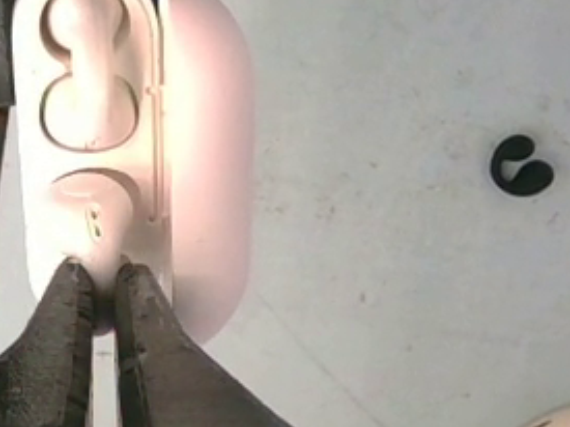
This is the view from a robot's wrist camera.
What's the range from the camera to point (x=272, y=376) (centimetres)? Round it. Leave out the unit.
42

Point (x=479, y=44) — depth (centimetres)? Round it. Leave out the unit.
40

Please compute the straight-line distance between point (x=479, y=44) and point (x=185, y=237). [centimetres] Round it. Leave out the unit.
28

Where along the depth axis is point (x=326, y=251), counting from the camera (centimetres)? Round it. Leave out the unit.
41

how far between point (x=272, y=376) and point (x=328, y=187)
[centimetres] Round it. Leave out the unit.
9

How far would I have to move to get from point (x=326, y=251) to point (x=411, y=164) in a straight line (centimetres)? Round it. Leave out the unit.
5

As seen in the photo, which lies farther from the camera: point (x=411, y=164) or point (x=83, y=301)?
point (x=411, y=164)

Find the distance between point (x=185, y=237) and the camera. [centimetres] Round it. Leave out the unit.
14

